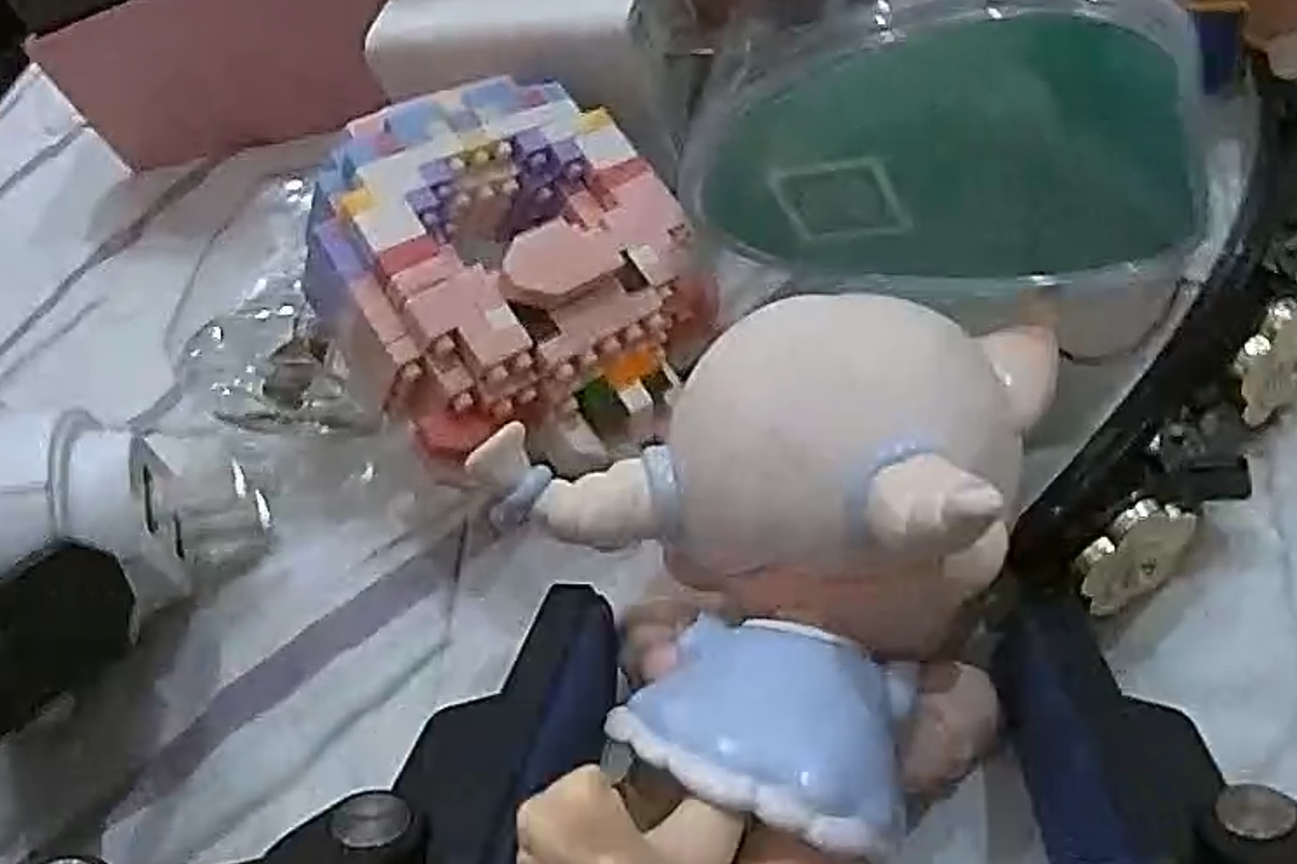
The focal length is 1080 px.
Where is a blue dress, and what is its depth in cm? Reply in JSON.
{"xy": [779, 724], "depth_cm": 9.6}
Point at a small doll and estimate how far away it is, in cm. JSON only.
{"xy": [826, 489], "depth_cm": 10.3}
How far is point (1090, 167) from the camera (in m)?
0.124
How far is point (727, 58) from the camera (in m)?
0.140
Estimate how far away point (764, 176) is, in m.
0.133
